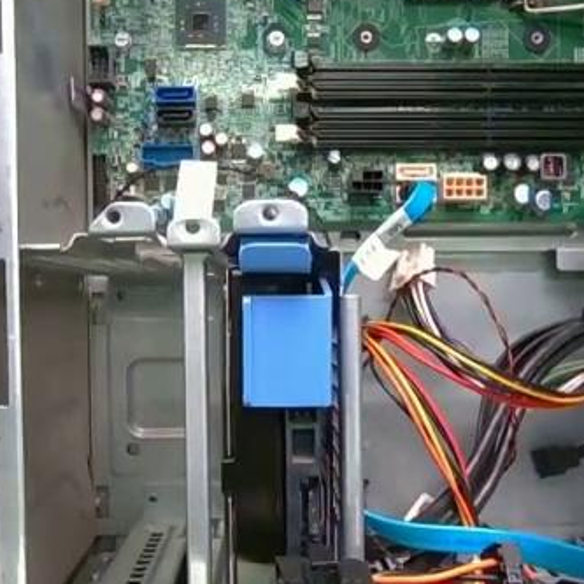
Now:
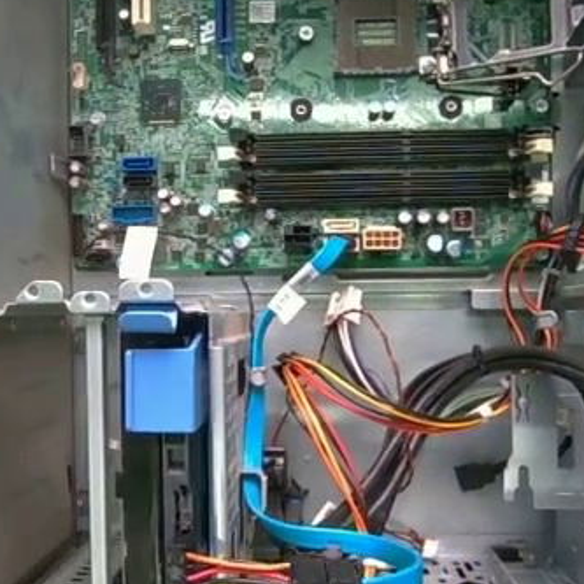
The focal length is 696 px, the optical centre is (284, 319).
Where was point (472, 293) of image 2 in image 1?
[557, 253]
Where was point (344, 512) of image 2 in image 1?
[444, 506]
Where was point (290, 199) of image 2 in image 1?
[355, 139]
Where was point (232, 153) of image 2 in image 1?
[292, 82]
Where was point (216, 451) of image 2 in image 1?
[350, 431]
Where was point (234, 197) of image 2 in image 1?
[294, 134]
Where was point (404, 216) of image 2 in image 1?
[489, 161]
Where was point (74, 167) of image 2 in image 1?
[96, 96]
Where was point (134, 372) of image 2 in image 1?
[253, 326]
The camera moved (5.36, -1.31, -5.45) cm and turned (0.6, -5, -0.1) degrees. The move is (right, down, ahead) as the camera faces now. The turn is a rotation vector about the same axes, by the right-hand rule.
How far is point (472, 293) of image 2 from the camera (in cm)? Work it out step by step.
Same point in image 1: (557, 253)
Lens distortion: small
With the camera's turn undone = (557, 253) rotated by (-0.6, 5, 0.1) degrees = (630, 258)
Disparity in x = 630 - 472 = 158 px
Pixels from centre = 630 - 284 = 346 px
Depth = (focal length × move right - pixels from centre × move ahead) / disparity = (696 × 5.36 - 346 × (-5.45)) / 158 = (3730.56 - (-1885.7)) / 158 = 5616.26 / 158 = 35.5 cm
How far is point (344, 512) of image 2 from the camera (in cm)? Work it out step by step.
Same point in image 1: (444, 506)
Lens distortion: small
With the camera's turn undone = (444, 506) rotated by (-0.6, 5, 0.1) degrees = (510, 519)
Disparity in x = 510 - 344 = 166 px
Pixels from centre = 510 - 284 = 226 px
Depth = (focal length × move right - pixels from centre × move ahead) / disparity = (696 × 5.36 - 226 × (-5.45)) / 166 = (3730.56 - (-1231.7)) / 166 = 4962.26 / 166 = 29.9 cm
